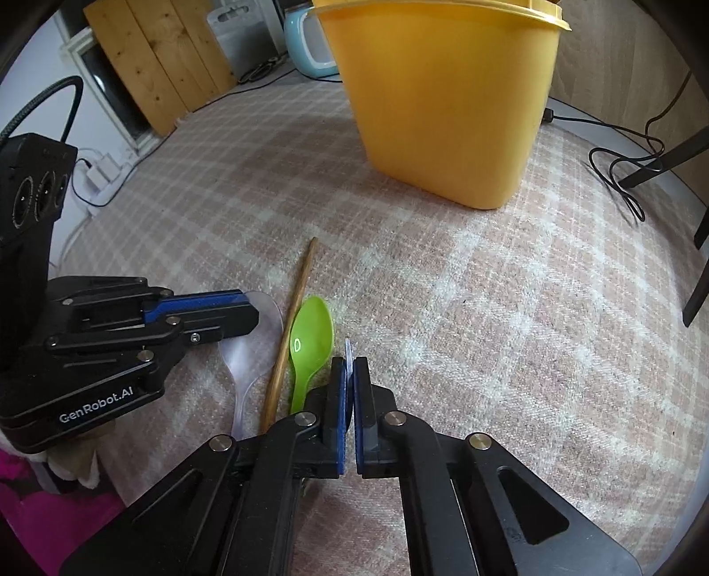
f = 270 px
How far does the camera sit from the surface at (x=508, y=241)?
0.148 m
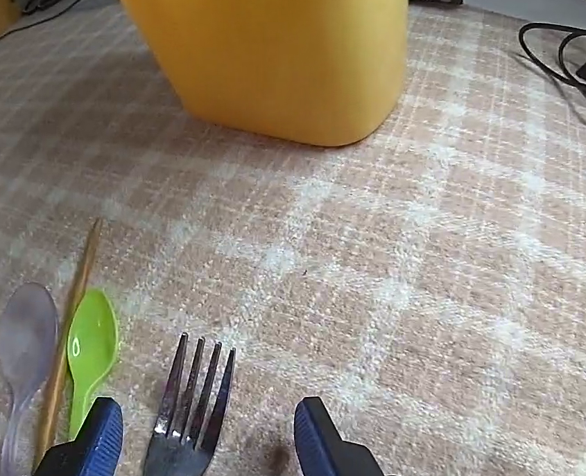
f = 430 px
How far does the camera sit from the surface at (x=31, y=70)?
0.354 m
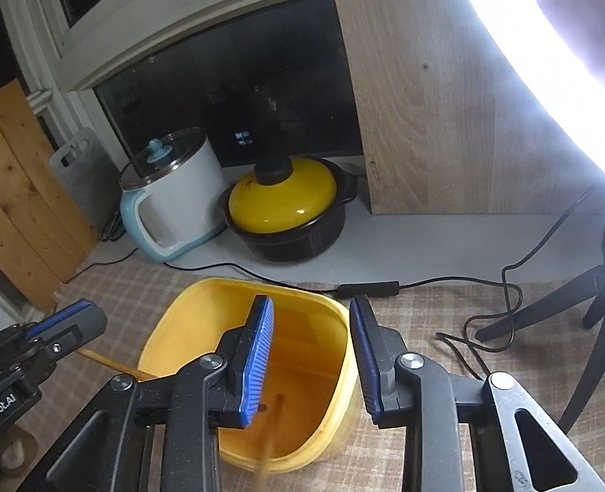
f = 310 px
How far does the camera sit from the surface at (x=266, y=105)?
0.489 m
